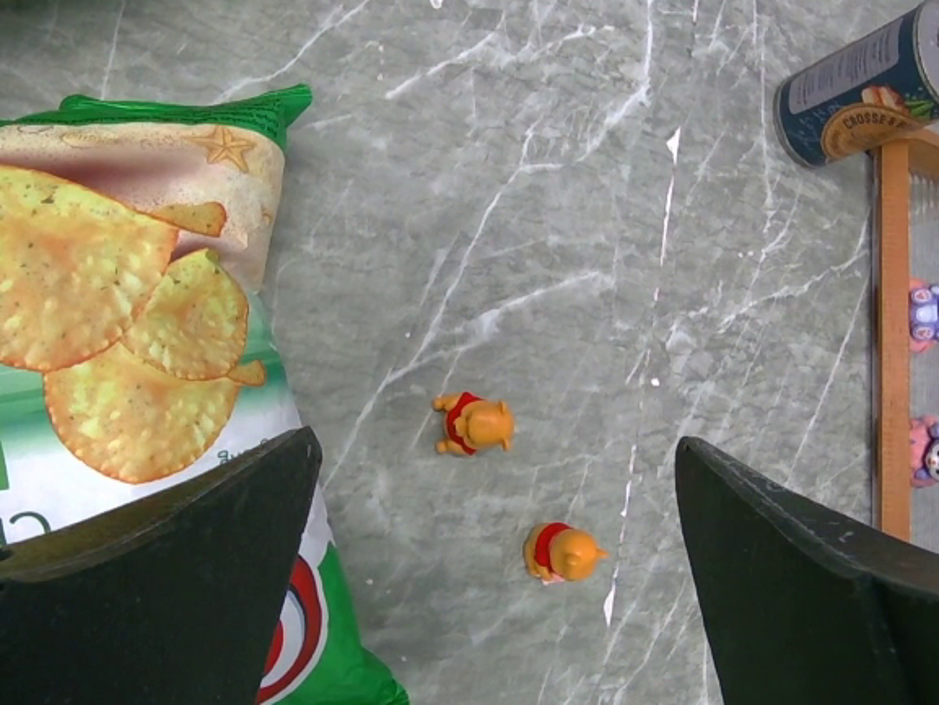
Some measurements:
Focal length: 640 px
What forward distance along the gripper's pointing direction separates the fingertips from the can at x=881, y=82, in centimeters? Return JSON. Answer: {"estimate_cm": 32.0}
Does the end effector have to travel left to line up with the can at x=881, y=82? Return JSON. Answer: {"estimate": false}
What's the distance between the gripper's fingertips and the green chip bag at x=147, y=300, in centimeters? Return JSON. Answer: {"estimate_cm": 12.8}
